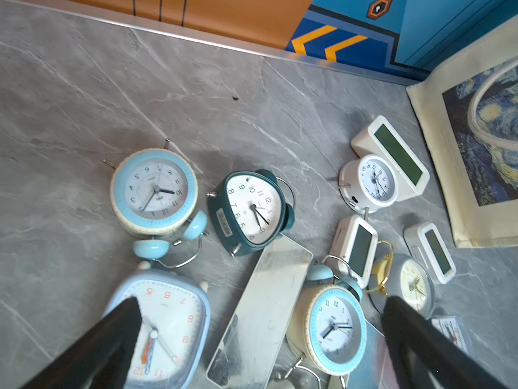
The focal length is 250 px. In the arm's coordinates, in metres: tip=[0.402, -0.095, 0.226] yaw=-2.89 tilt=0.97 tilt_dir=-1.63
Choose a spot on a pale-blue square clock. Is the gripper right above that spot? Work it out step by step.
Pale-blue square clock: at (182, 321)
Where the gripper would land: (192, 301)
Gap right in the image ≈ -0.007 m
Gap up in the image ≈ -0.016 m
Image right, in the arm's axes = (cos(yaw), sin(yaw)) = (cos(-2.89), sin(-2.89)) = (-0.969, -0.249)
Image up, in the arm's axes = (-sin(yaw), cos(yaw)) = (0.249, -0.969)
Move = gap right × image right + gap up × image up = -0.007 × (-0.969, -0.249) + (-0.016) × (0.249, -0.969) = (0.003, 0.017) m
Target = tip + move = (0.402, -0.095) + (0.003, 0.017) = (0.405, -0.078) m
Distance to move = √(0.003² + 0.017²) = 0.017 m
Lined up (within 0.02 m)? 0.017 < 0.02, so yes
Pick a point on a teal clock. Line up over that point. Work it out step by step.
Teal clock: at (250, 213)
Where the gripper would land: (192, 301)
Gap right in the image ≈ 0.055 m
Gap up in the image ≈ 0.085 m
Image right, in the arm's axes = (cos(yaw), sin(yaw)) = (cos(-2.89), sin(-2.89)) = (-0.969, -0.249)
Image up, in the arm's axes = (-sin(yaw), cos(yaw)) = (0.249, -0.969)
Move = gap right × image right + gap up × image up = 0.055 × (-0.969, -0.249) + 0.085 × (0.249, -0.969) = (-0.032, -0.096) m
Target = tip + move = (0.402, -0.095) + (-0.032, -0.096) = (0.370, -0.191) m
Distance to move = √((-0.032)² + (-0.096)²) = 0.101 m
Lined up before the move (within 0.02 m)? 0.101 ≥ 0.02, so no
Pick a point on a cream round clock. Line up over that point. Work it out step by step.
Cream round clock: at (334, 331)
Where the gripper would land: (192, 301)
Gap right in the image ≈ 0.160 m
Gap up in the image ≈ -0.031 m
Image right, in the arm's axes = (cos(yaw), sin(yaw)) = (cos(-2.89), sin(-2.89)) = (-0.969, -0.249)
Image up, in the arm's axes = (-sin(yaw), cos(yaw)) = (0.249, -0.969)
Move = gap right × image right + gap up × image up = 0.160 × (-0.969, -0.249) + (-0.031) × (0.249, -0.969) = (-0.163, -0.010) m
Target = tip + move = (0.402, -0.095) + (-0.163, -0.010) = (0.239, -0.105) m
Distance to move = √((-0.163)² + (-0.010)²) = 0.163 m
Lined up before the move (within 0.02 m)? 0.163 ≥ 0.02, so no
